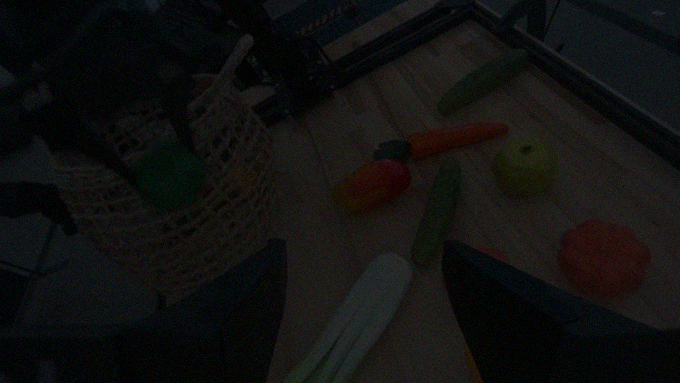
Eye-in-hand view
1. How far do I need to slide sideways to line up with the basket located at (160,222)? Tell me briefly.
Close to 238 millimeters left.
